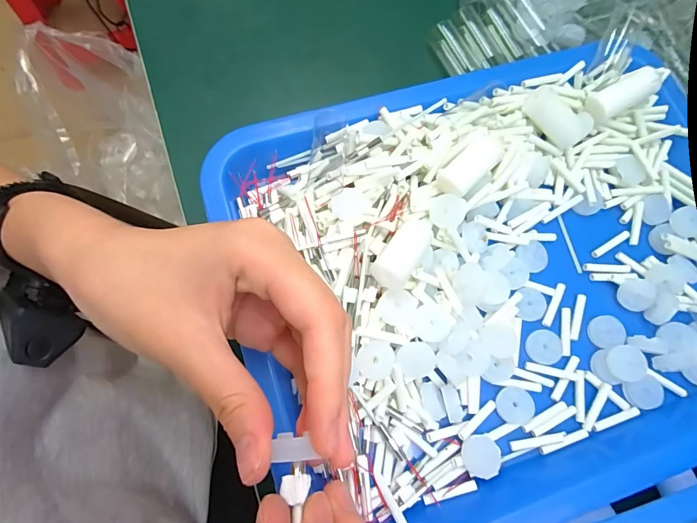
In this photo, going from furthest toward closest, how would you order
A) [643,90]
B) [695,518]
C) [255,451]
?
[643,90] → [695,518] → [255,451]

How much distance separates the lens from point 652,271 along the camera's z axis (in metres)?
0.254

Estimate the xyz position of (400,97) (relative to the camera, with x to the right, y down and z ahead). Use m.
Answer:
(0.034, -0.109, 0.257)

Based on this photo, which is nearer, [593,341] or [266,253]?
[266,253]

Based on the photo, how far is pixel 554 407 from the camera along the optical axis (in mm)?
232

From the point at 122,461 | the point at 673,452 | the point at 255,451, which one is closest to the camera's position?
the point at 255,451

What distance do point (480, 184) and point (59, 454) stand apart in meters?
0.326

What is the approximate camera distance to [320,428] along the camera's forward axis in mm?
121

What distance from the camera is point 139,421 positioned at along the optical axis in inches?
12.92

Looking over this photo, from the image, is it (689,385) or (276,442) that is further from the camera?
(689,385)

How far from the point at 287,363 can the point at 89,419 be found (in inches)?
8.26

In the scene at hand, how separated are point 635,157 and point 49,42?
82.5cm

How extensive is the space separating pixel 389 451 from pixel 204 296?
14.3cm

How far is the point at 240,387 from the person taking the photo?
135mm

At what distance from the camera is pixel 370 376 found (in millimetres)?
214

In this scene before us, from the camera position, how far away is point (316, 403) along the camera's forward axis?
0.123 m

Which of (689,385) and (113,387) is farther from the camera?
(113,387)

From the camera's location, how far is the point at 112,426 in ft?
0.994

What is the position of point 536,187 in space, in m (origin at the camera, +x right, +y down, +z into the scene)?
(0.129, -0.051, 0.266)

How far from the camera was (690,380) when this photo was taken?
9.38 inches

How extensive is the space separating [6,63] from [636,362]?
1643 mm

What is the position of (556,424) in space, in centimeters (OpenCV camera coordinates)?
(12.2, 9.6, 22.7)

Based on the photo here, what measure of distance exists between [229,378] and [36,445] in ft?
0.652
